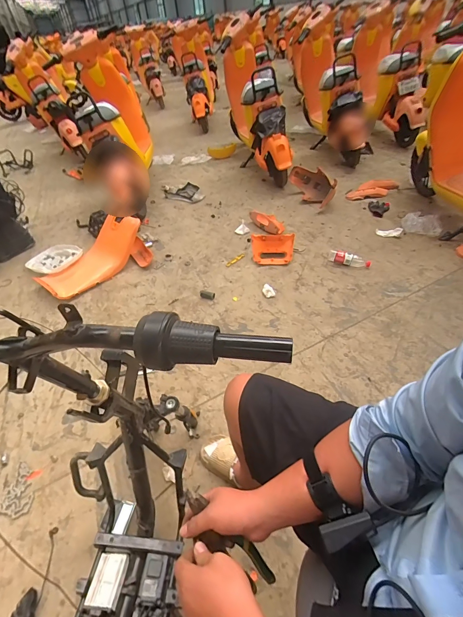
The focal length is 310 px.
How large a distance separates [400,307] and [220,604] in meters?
1.40

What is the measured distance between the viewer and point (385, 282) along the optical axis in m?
1.57

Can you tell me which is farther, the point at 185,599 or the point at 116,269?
the point at 116,269

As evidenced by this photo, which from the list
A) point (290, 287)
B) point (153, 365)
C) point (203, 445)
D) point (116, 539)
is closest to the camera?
point (153, 365)

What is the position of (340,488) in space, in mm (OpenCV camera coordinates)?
(145, 238, 408)

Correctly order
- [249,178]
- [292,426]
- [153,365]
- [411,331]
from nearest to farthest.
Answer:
[153,365]
[292,426]
[411,331]
[249,178]

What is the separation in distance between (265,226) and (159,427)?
141.8 cm

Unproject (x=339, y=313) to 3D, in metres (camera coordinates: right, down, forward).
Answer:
(0.511, 0.022, 1.453)

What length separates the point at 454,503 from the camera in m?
0.28

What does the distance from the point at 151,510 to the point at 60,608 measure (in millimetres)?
325

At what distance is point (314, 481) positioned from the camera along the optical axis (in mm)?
424

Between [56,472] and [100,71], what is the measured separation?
99.62 inches

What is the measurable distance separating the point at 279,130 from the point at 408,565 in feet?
8.14

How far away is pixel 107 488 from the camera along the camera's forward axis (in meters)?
0.80

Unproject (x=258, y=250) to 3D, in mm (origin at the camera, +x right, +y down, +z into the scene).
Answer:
(155, -334, 1774)

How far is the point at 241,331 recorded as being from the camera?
140.6 cm

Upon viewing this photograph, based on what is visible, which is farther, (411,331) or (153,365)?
(411,331)

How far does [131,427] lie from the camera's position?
67.8 cm

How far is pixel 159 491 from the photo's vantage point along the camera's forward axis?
0.94 meters

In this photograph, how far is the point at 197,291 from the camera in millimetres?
1645

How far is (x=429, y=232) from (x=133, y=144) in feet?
6.83

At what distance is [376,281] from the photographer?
1.57 m

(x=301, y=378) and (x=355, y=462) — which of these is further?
(x=301, y=378)
